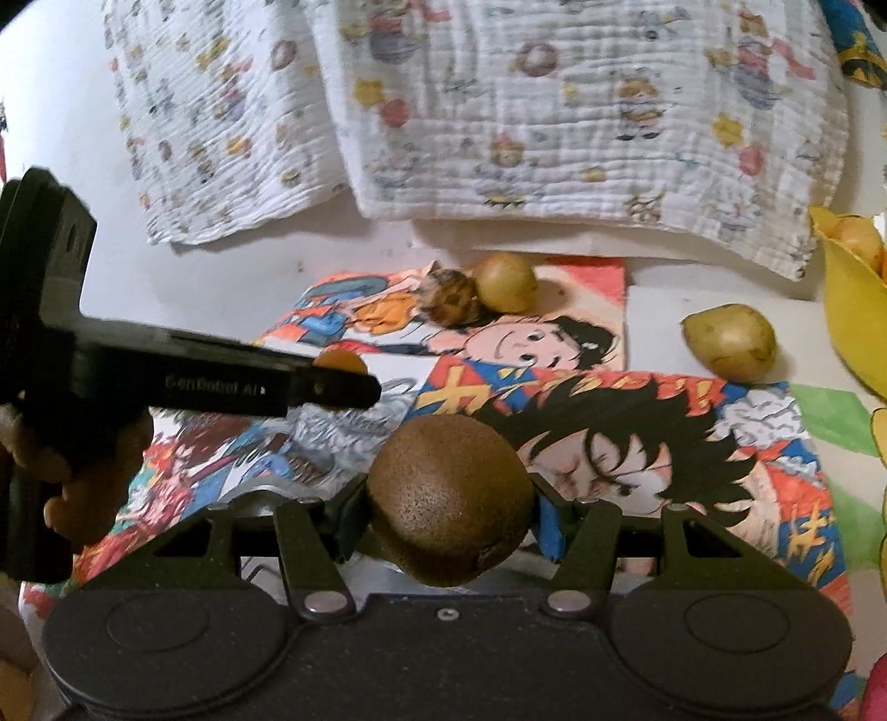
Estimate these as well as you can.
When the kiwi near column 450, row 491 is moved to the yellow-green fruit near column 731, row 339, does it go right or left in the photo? right
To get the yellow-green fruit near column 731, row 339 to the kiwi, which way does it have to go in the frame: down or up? down
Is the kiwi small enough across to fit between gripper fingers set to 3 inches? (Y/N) Y
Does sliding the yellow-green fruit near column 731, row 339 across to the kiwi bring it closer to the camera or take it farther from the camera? closer
